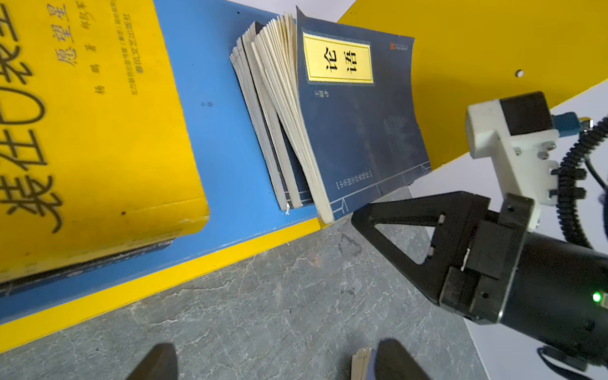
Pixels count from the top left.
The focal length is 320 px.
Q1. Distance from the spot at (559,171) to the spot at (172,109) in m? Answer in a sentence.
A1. It's about 0.237 m.

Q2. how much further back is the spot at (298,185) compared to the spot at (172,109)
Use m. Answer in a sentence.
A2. It's 0.091 m deeper.

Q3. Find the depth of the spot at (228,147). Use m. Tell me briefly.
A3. Looks like 0.225 m.

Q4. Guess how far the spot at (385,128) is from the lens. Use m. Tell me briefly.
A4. 0.295 m from the camera.

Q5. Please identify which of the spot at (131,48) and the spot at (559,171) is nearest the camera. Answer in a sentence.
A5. The spot at (131,48) is closest.

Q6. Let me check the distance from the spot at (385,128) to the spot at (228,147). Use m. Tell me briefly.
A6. Around 0.144 m.

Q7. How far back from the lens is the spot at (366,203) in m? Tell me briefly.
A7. Depth: 0.255 m.

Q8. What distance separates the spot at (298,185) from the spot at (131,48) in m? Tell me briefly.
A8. 0.130 m

